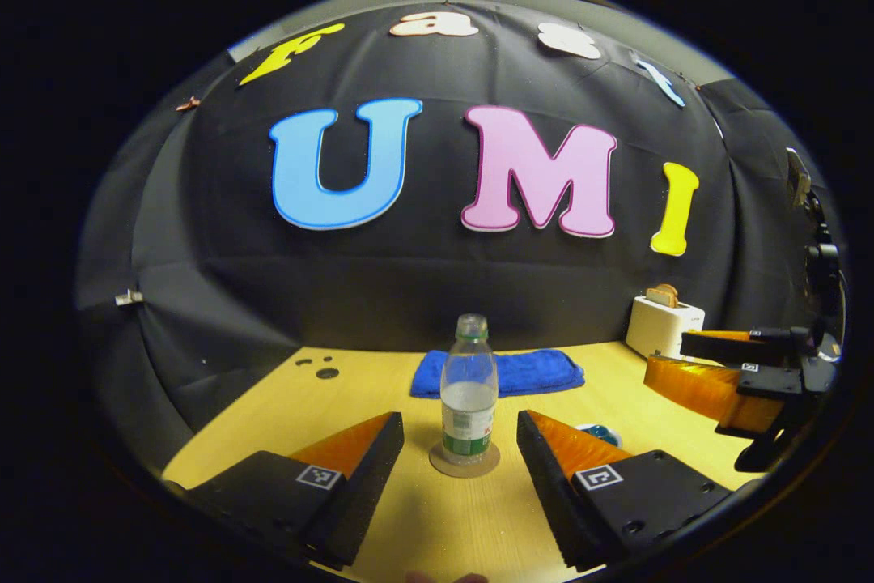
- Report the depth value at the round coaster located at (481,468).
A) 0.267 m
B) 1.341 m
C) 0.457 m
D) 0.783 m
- A
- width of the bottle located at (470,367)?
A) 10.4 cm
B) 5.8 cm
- B
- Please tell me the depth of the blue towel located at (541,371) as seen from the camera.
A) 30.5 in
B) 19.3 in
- B
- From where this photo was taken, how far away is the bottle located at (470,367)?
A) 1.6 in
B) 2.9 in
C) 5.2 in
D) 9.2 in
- D
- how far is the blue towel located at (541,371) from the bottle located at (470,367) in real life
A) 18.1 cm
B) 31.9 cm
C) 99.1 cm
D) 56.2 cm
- B
